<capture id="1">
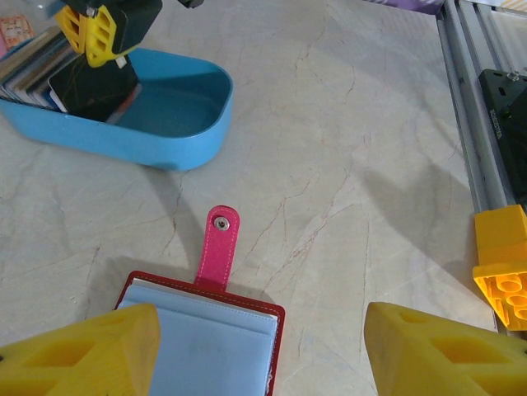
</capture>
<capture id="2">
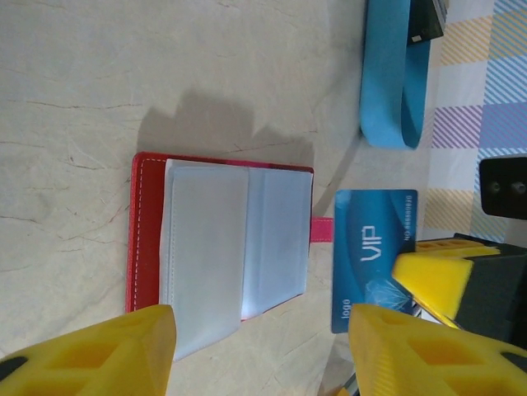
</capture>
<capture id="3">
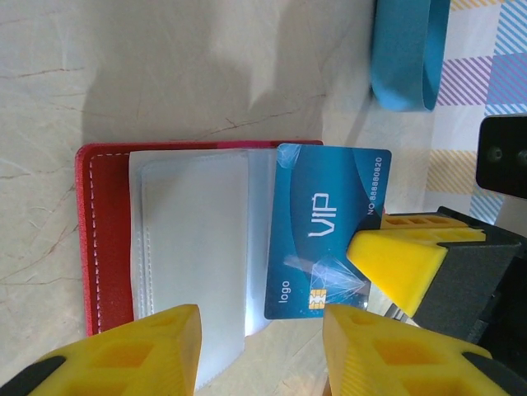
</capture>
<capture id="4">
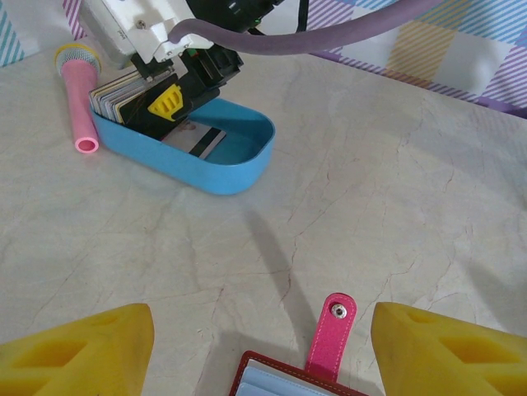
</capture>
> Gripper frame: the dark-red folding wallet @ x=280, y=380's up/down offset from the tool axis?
0.116 m down in the tool frame.
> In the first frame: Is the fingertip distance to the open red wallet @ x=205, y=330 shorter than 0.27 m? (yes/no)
yes
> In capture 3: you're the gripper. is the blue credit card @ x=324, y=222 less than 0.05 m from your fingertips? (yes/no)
no
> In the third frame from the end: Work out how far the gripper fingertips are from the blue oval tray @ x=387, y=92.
It's 0.277 m.
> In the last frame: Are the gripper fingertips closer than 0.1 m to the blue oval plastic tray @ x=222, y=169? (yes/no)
no
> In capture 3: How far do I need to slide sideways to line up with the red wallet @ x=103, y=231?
0.048 m left or so.
